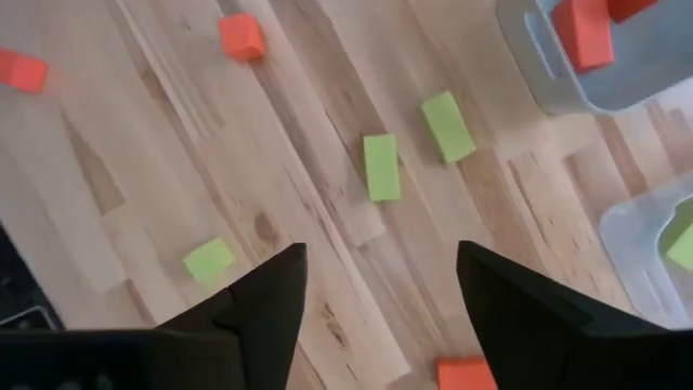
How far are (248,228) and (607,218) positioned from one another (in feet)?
1.18

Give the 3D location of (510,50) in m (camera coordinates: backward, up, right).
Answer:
(-0.337, 0.140, 0.151)

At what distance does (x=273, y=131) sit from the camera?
0.35m

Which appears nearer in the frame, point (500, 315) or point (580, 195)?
point (500, 315)

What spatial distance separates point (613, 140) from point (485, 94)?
13.0 cm

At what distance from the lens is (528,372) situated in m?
0.07

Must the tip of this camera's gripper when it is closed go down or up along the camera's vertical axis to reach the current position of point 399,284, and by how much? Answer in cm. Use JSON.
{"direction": "down", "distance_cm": 7.2}

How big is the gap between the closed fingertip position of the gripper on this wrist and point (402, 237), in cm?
25.1

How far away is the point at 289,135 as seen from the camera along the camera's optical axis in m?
0.35

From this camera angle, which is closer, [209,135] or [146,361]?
[146,361]

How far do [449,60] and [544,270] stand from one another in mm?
229

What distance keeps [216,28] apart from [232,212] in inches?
7.29

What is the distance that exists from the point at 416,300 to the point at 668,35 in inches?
13.43

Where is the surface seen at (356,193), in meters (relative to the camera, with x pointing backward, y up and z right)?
(-0.354, 0.002, 0.003)

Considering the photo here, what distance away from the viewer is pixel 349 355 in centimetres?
36.6

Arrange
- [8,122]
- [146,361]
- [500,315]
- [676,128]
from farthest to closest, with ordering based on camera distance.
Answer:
[8,122]
[676,128]
[500,315]
[146,361]

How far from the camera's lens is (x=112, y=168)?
365mm

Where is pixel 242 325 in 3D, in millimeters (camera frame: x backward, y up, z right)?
(-60, -22, -19)

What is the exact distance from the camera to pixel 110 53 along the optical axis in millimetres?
356

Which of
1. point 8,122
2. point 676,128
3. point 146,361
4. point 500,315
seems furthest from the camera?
point 8,122

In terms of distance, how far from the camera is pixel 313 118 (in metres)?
0.35

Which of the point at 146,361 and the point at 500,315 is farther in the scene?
the point at 500,315

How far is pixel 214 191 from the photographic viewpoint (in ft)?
1.19

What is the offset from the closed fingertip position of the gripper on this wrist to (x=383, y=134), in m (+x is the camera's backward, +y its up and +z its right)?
(-0.239, 0.079, 0.019)

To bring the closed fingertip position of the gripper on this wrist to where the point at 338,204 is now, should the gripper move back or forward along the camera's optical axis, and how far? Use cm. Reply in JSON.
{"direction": "forward", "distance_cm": 24.7}

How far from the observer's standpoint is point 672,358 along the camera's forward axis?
0.04m

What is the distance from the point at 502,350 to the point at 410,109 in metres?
0.29
